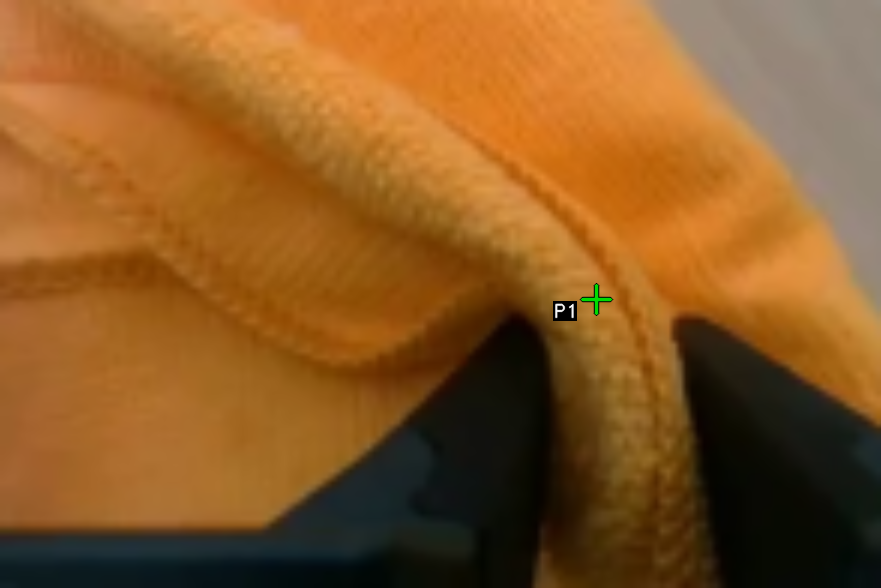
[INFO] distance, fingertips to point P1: 2cm.
